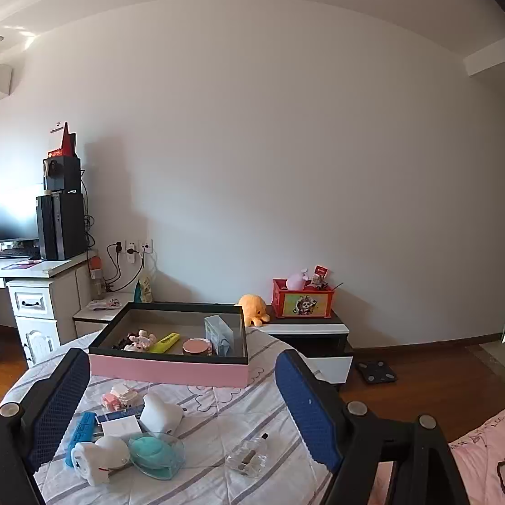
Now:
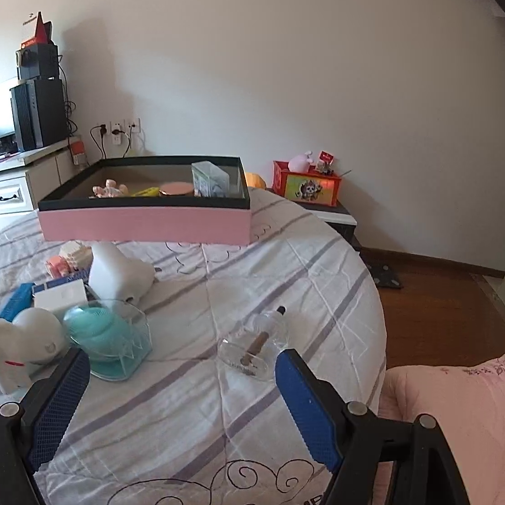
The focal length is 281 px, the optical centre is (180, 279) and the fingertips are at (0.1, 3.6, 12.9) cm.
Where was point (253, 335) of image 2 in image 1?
[246, 452]
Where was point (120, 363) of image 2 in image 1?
[167, 470]
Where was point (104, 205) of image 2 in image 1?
[142, 358]
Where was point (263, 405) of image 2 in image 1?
[251, 490]
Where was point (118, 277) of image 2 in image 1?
[163, 420]
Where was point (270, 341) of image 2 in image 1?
[256, 456]
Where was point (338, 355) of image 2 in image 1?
[301, 461]
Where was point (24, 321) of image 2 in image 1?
[106, 445]
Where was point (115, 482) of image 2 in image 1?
out of view
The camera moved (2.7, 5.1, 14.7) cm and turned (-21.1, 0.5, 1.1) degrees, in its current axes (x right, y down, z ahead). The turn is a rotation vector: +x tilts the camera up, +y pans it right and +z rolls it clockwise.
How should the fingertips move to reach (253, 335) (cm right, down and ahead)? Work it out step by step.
Match in image 1: (246, 452)
Lens distortion: too large to triangulate
Depth ~ 20.5 cm
Right of the camera ~ 5.5 cm
Down from the camera ~ 4.2 cm
Offset = (right, down, depth) - fingertips = (5.5, 4.2, 20.5) - (0.1, 3.6, 12.9) = (5.4, 0.6, 7.6) cm
If I closed now, would that point be between the fingertips? no
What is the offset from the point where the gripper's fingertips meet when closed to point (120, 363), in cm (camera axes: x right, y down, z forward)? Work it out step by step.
Match in image 1: (167, 470)
Lens distortion: large, but it has little effect on this depth
Without the rotation = (167, 470) rotated by (21.1, -0.5, -1.1) degrees = (169, 345)
Shift in x = 169 - 120 = 49 px
Pixels from centre = 169 - 180 = -11 px
Depth = (focal length * move right - pixels from centre * move ahead) / shift = (281 * 2.7 - (-11) * 14.7) / 49 = (758.7 - (-161.7)) / 49 = 920.4 / 49 = 18.8 cm
Right of the camera ~ -4.3 cm
Down from the camera ~ 5.9 cm
Offset = (right, down, depth) - fingertips = (-4.3, 5.9, 18.8) - (0.1, 3.6, 12.9) = (-4.4, 2.3, 5.9) cm
If I closed now, would that point be between the fingertips? no
